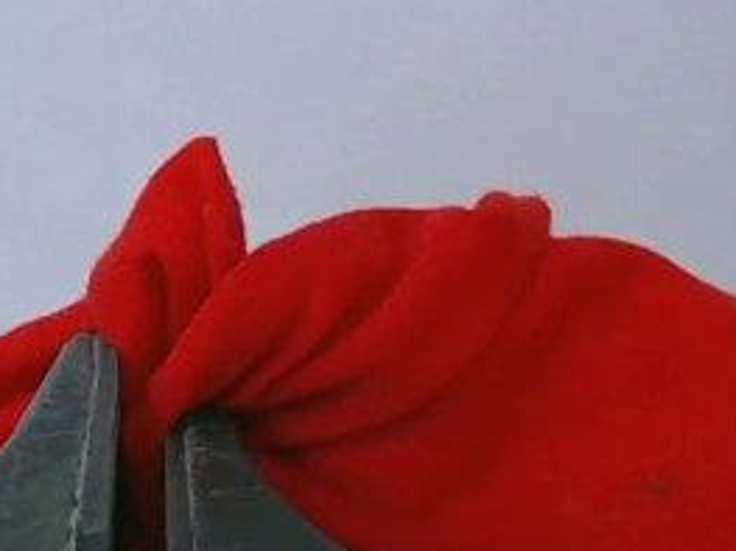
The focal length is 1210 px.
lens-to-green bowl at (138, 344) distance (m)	not in this picture
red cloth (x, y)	(549, 429)
